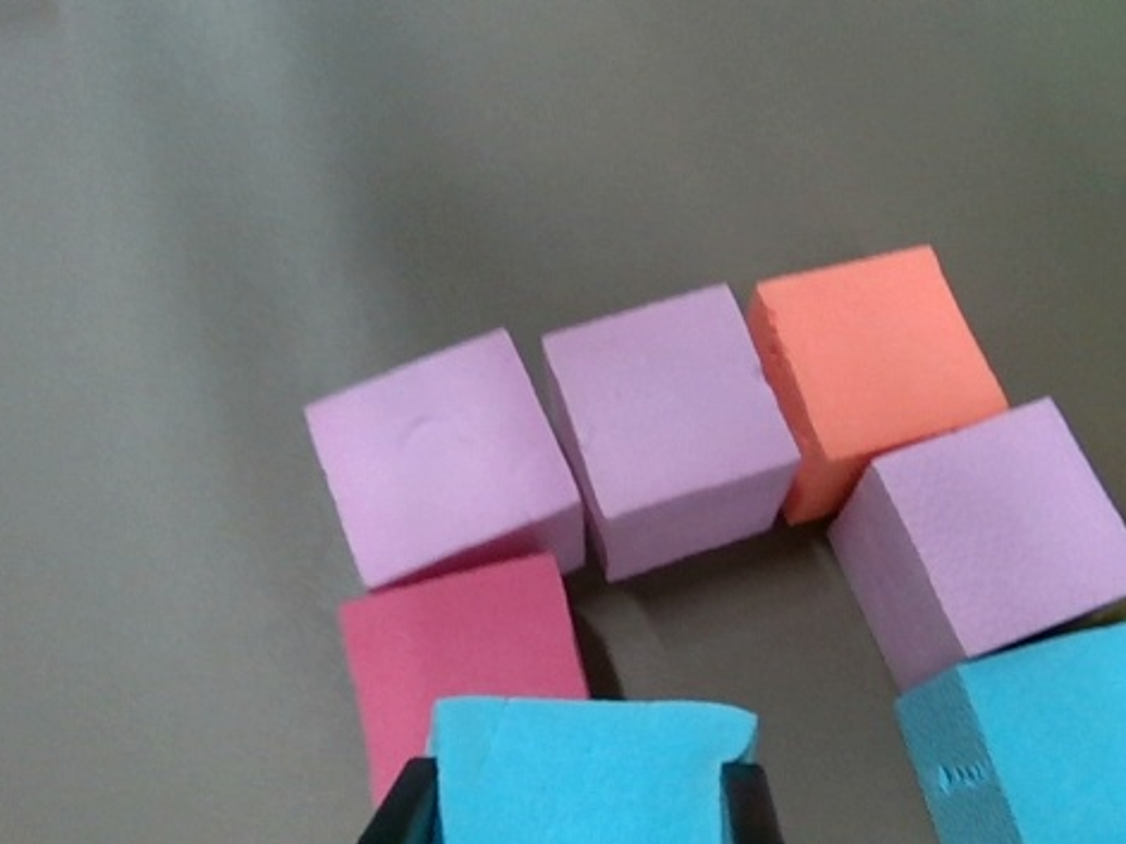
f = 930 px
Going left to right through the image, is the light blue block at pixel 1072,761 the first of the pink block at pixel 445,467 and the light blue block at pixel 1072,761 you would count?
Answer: no
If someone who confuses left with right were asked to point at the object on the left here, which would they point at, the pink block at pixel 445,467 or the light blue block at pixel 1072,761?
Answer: the light blue block
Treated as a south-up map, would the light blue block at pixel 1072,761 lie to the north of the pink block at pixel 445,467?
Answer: yes
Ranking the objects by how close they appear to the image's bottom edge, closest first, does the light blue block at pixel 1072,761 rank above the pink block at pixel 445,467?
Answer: yes
